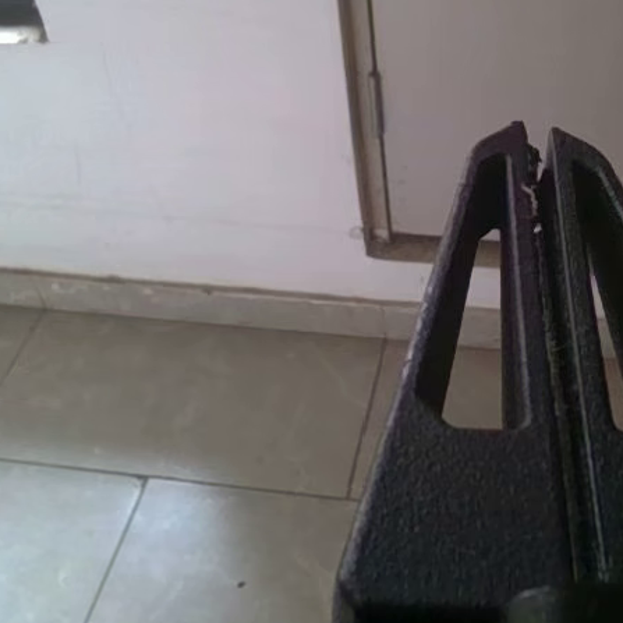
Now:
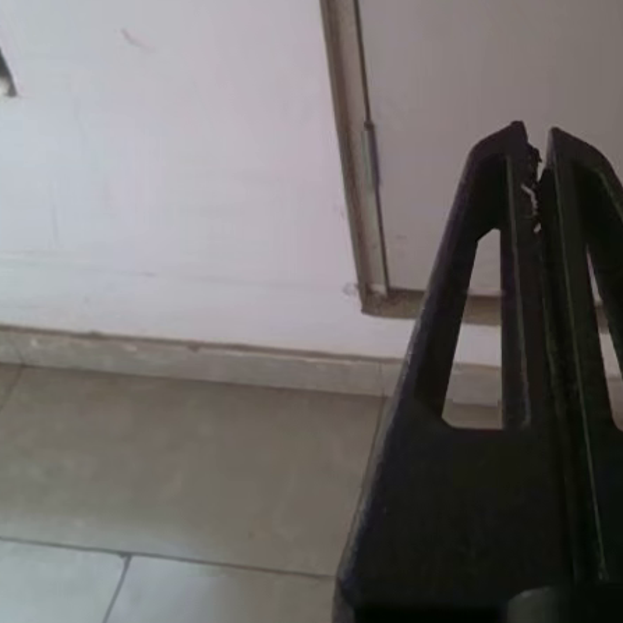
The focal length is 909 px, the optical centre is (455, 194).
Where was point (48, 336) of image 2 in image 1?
[68, 280]
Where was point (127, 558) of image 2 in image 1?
[144, 480]
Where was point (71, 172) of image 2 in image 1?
[97, 117]
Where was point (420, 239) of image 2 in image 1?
[420, 186]
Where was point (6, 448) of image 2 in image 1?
[29, 382]
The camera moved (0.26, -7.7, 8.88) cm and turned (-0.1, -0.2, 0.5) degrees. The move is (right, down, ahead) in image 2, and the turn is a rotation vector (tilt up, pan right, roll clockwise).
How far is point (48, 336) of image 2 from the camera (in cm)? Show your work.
Match in image 1: (68, 280)
Lens distortion: small
With the camera's turn undone = (68, 280) rotated by (0.1, 0.2, -0.5) degrees = (73, 282)
Disparity in y = 282 - 336 = -54 px
Pixels from centre = 282 - 194 = 88 px
Depth = (focal length * move down - pixels from centre * move ahead) / disparity = (909 * (-7.7) - 88 * 8.88) / (-54) = (-6999.3 - 781.44) / (-54) = -7780.74 / (-54) = 144.1 cm
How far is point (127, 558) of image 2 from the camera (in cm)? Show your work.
Match in image 1: (144, 480)
Lens distortion: small
With the camera's turn undone = (144, 480) rotated by (0.1, 0.2, -0.5) degrees = (150, 481)
Disparity in y = 481 - 558 = -77 px
Pixels from centre = 481 - 194 = 287 px
Depth = (focal length * move down - pixels from centre * move ahead) / disparity = (909 * (-7.7) - 287 * 8.88) / (-77) = (-6999.3 - 2548.56) / (-77) = -9547.86 / (-77) = 124.0 cm
